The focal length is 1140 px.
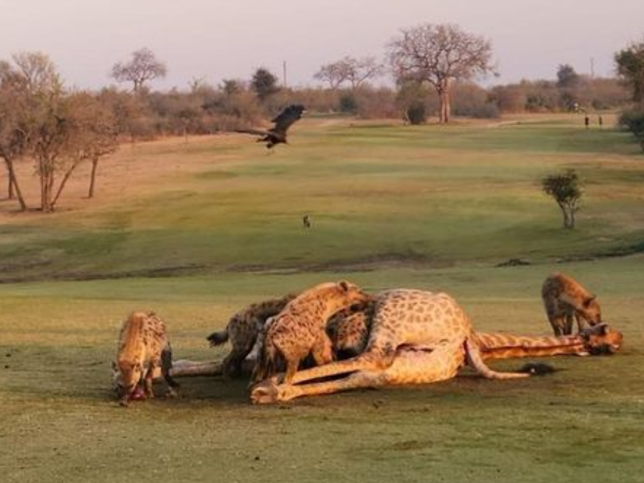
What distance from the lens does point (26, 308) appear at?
23.9m

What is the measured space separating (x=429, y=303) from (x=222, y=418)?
2.98m

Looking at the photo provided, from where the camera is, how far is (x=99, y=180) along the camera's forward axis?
258ft

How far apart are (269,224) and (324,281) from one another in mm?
21753

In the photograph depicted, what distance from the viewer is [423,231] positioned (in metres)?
51.4

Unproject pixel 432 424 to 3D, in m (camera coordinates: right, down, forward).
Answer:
(0.95, 1.56, 9.76)

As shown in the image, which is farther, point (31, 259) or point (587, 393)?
point (31, 259)

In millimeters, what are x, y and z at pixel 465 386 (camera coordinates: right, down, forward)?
(1481, 1496, 11781)

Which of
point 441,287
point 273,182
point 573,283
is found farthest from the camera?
point 273,182

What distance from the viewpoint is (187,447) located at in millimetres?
9069

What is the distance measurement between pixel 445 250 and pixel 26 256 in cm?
1893

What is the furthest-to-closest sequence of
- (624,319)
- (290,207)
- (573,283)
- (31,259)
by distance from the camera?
1. (290,207)
2. (31,259)
3. (624,319)
4. (573,283)

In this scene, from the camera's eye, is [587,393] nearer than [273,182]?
Yes

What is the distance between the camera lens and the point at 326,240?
49.9m

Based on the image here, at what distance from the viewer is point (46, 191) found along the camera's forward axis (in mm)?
67408

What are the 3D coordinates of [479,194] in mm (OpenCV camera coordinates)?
(8399, -2488, 61130)

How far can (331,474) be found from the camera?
800 centimetres

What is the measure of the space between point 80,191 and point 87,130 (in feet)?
28.9

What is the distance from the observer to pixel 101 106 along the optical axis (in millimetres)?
71201

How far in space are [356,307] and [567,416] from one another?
3234 millimetres

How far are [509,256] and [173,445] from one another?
35.3 meters

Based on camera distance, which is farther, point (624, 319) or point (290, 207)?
point (290, 207)

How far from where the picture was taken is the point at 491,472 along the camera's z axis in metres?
7.95
